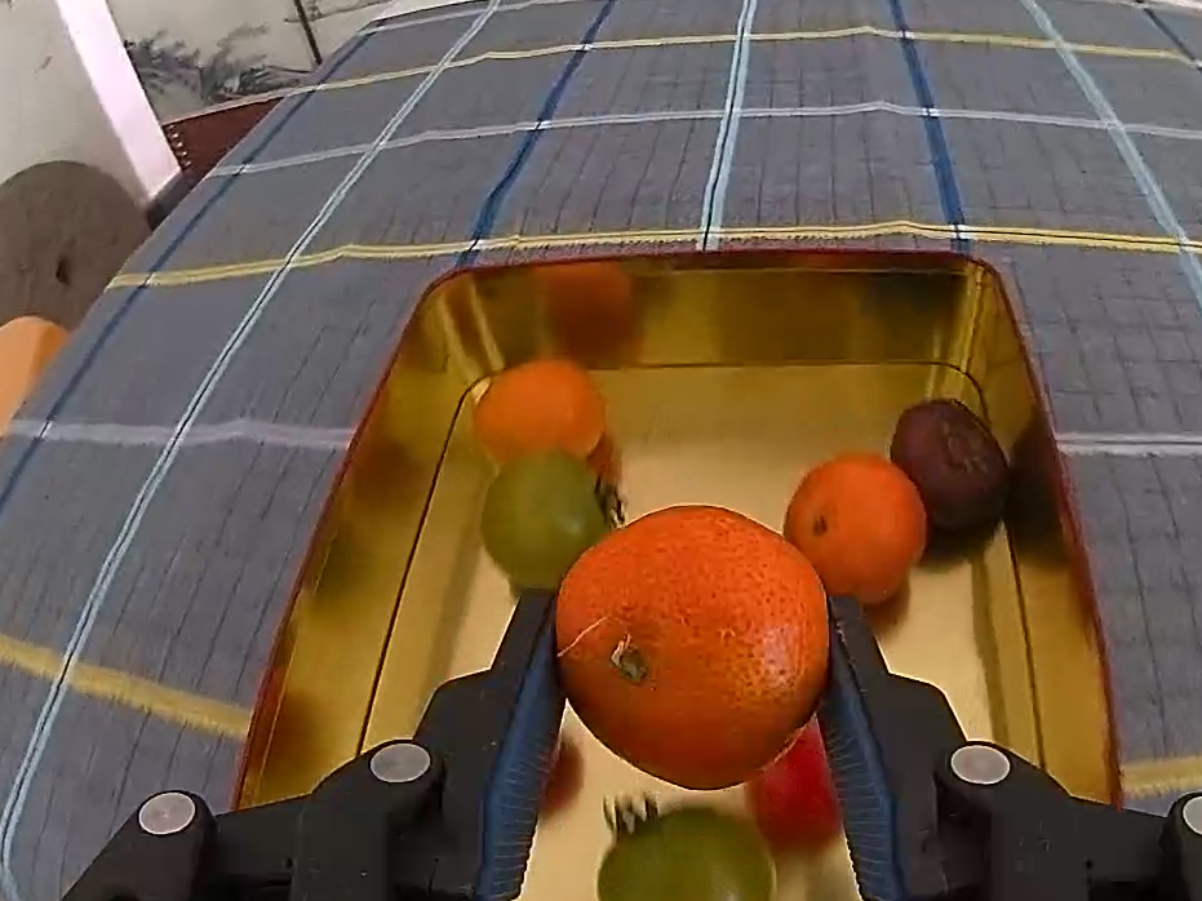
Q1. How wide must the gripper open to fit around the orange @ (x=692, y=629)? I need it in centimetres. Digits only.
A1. 3.6

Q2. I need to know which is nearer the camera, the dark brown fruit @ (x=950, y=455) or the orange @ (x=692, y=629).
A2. orange

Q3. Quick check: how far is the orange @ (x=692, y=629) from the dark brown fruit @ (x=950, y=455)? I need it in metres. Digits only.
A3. 0.129

